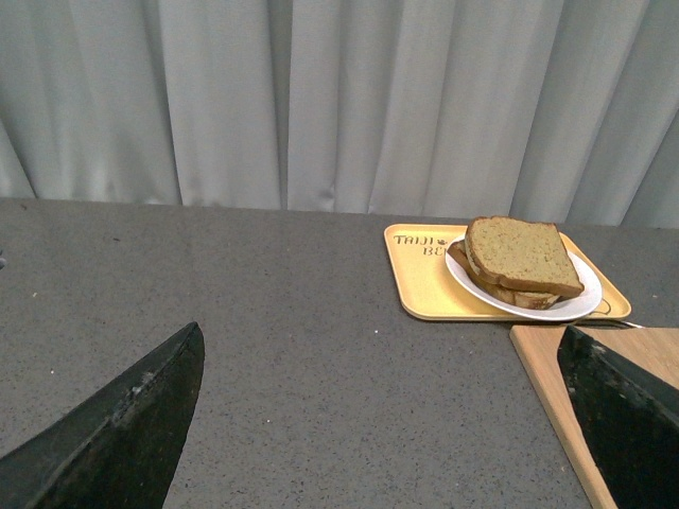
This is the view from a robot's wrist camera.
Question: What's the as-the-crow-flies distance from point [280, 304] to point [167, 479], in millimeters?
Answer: 453 mm.

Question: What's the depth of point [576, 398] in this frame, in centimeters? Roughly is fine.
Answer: 9 cm.

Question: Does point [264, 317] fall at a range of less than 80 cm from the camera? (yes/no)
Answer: Yes.

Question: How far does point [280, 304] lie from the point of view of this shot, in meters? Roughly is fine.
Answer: 0.53 m.

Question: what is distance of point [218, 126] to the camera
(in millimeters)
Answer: 670 mm.

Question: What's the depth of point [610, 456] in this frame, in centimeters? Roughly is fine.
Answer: 8 cm.

